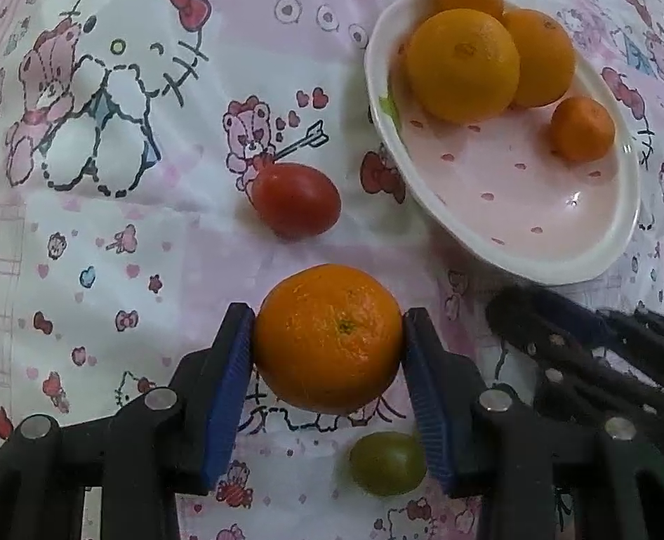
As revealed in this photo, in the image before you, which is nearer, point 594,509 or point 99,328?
point 594,509

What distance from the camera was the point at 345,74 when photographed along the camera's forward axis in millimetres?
205

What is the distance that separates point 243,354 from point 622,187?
257 mm

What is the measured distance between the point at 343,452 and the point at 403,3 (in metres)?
0.237

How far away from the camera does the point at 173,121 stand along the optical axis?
171 millimetres

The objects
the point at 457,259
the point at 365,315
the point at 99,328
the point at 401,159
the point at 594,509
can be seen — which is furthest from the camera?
the point at 457,259

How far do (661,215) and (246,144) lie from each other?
0.309 meters

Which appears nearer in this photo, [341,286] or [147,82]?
[341,286]

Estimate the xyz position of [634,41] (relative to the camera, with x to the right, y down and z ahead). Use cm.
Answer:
(28.7, -20.0, 28.8)

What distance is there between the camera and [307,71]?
0.654 feet

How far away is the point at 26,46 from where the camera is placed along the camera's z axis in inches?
6.02

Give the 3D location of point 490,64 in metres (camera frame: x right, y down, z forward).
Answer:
(0.080, -0.099, 0.185)

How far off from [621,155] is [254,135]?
0.782 feet

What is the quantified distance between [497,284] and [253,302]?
127 millimetres

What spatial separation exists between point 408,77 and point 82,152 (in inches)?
6.54

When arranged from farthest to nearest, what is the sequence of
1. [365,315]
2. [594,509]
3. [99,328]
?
[99,328], [365,315], [594,509]

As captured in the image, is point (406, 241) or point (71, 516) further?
point (406, 241)

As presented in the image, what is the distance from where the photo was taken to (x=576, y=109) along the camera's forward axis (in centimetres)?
22.5

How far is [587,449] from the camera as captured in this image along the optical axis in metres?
0.069

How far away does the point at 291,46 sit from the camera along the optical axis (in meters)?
0.197

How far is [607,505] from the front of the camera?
0.180 feet

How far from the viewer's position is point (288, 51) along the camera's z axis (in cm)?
19.6

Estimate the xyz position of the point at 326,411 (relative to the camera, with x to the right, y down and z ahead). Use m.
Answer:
(-0.002, 0.040, 0.117)
